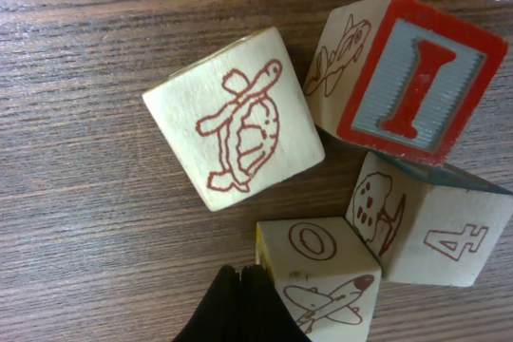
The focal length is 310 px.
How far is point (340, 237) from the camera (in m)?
0.099
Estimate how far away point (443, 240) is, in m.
0.082
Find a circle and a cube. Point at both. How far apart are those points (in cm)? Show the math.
Circle: at (312, 238), depth ≈ 9.9 cm
Cube: at (315, 257), depth ≈ 9.0 cm
Difference in the image plane ≈ 0.4 cm
Depth difference = 9.9 − 9.0 = 0.9 cm
Total distance = √(difference in the image plane² + depth difference²) = √(0.4² + 0.9²) = 1.0 cm
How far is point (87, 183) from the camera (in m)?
0.095
